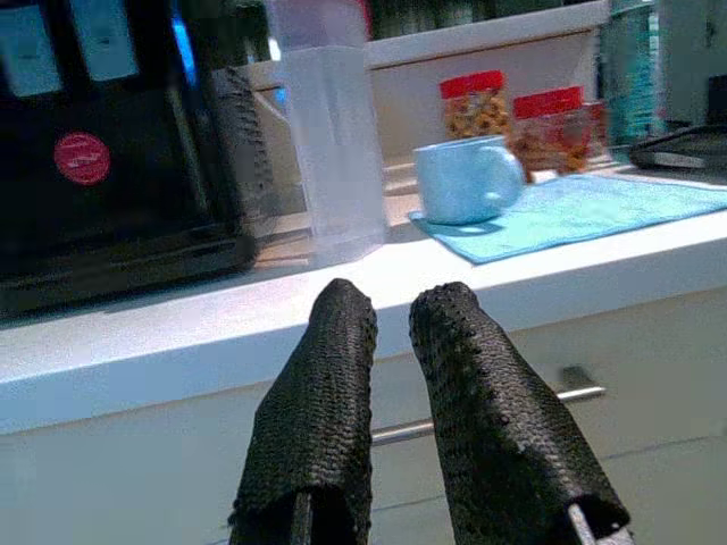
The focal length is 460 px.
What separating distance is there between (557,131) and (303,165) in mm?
353

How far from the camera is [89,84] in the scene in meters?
0.400

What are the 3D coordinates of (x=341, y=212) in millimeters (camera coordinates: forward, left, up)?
(397, 18, 49)

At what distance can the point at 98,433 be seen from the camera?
30.1 cm

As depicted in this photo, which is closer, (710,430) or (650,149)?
(710,430)

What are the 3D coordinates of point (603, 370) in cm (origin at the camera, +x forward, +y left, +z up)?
(31.0, -16.6, -7.0)

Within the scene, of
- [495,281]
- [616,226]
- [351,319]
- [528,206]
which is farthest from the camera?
[528,206]

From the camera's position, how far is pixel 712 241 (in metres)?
0.282

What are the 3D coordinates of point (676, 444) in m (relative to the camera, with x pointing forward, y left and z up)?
(0.338, -0.236, -0.131)

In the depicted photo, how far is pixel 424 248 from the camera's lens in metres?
0.394

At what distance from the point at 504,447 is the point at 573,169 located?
0.599 m

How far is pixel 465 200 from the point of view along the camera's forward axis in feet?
1.371

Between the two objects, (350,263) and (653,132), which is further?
(653,132)

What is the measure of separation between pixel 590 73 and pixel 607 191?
1.479 feet

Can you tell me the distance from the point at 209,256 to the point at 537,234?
279mm

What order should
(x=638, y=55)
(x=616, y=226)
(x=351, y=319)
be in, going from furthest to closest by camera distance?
(x=638, y=55), (x=616, y=226), (x=351, y=319)

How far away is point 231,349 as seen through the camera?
0.284 metres

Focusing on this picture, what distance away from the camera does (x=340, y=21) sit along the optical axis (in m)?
0.355

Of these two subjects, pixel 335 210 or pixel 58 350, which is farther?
pixel 335 210

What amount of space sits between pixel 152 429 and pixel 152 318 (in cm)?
8.5

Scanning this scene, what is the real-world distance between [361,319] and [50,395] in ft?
0.928

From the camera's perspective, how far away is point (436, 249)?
15.03 inches

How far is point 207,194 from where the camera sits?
1.366 ft
